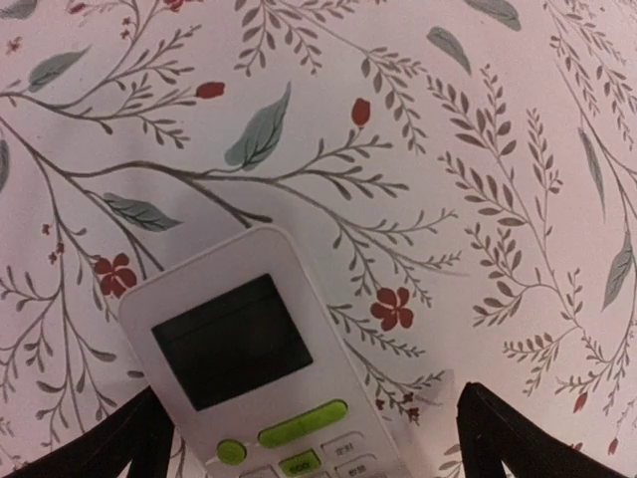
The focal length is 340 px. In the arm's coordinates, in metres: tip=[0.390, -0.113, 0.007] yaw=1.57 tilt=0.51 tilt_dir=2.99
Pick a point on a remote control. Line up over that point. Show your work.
Remote control: pixel (250, 349)
Where the gripper would land: (316, 409)
Gap right in the picture ≈ -0.018 m
Gap up in the picture ≈ 0.022 m
Picture right, in the arm's axes = (cos(yaw), sin(yaw)) = (cos(1.57), sin(1.57)) = (0.001, 1.000)
Picture up, in the arm's axes = (-sin(yaw), cos(yaw)) = (-1.000, 0.001)
Move = gap right × picture right + gap up × picture up = -0.018 × (0.001, 1.000) + 0.022 × (-1.000, 0.001) = (-0.022, -0.018) m
Target = tip + move = (0.390, -0.113) + (-0.022, -0.018) = (0.368, -0.131) m
Distance to move = √((-0.022)² + (-0.018)²) = 0.028 m
Lined up to begin with (within 0.02 m)? 0.028 ≥ 0.02, so no
